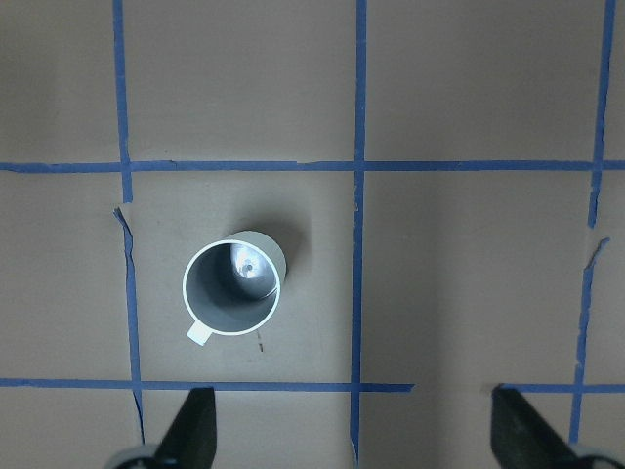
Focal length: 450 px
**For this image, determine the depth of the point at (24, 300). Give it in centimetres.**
about 48.5 centimetres

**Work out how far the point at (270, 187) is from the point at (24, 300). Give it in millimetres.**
about 292 millimetres

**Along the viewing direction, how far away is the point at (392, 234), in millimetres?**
about 468 millimetres

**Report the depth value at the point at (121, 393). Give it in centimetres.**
about 49.7 centimetres

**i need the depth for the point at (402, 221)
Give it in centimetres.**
about 46.6 centimetres

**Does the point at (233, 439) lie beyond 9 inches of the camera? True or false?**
true

